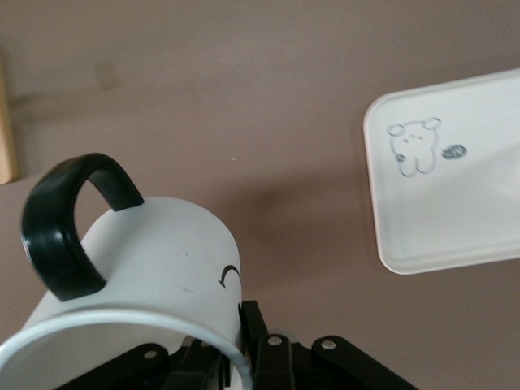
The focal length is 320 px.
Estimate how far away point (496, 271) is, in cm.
39.9
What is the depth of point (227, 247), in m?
0.158
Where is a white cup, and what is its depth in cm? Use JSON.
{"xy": [155, 260], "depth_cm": 12.3}
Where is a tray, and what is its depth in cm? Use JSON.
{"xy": [463, 220], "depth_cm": 38.5}
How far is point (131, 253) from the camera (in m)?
0.124
